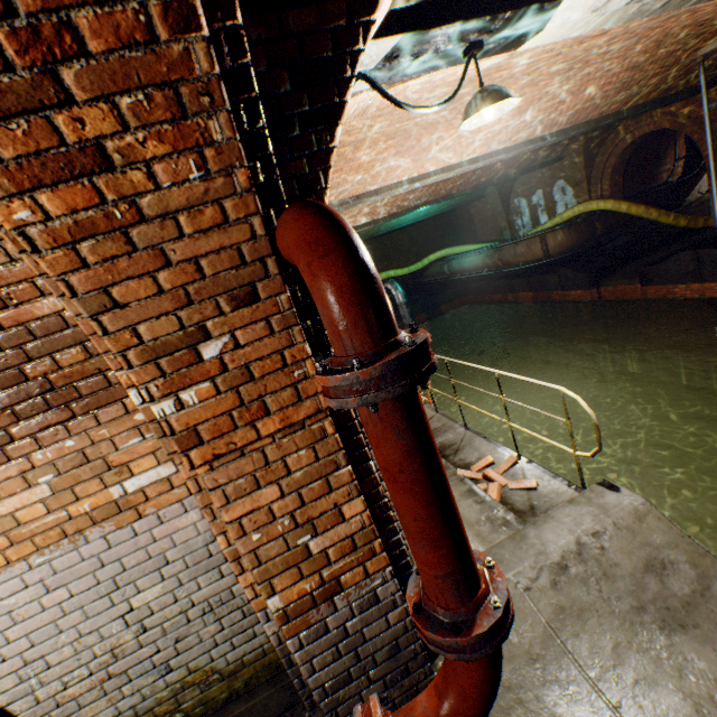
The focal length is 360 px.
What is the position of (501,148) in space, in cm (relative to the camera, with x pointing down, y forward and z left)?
(-467, 796, -317)

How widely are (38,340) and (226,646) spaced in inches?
92.4

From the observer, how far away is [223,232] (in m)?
1.27

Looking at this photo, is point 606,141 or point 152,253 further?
point 606,141

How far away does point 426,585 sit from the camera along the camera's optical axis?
133 centimetres

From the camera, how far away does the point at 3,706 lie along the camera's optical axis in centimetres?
218

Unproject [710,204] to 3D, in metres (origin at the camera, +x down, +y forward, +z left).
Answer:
(-4.96, 11.54, -11.34)

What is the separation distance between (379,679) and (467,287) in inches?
848

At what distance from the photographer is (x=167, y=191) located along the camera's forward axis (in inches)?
43.9

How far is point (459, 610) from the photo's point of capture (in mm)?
1281

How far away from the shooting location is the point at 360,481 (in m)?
2.19

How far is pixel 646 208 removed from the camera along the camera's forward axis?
1267 cm

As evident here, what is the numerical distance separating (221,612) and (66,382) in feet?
5.99

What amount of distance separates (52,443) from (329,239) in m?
2.05

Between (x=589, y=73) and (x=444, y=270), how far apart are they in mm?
13355

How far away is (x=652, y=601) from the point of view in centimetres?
269

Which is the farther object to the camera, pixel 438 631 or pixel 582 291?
pixel 582 291

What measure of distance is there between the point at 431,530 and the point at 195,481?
1.33 m

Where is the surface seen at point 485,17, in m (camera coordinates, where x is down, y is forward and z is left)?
(-2.27, 2.38, -0.85)

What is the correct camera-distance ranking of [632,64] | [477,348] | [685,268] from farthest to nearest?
1. [477,348]
2. [685,268]
3. [632,64]

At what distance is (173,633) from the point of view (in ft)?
7.89

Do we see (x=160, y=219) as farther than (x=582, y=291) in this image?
No

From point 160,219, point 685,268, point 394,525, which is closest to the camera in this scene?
point 160,219
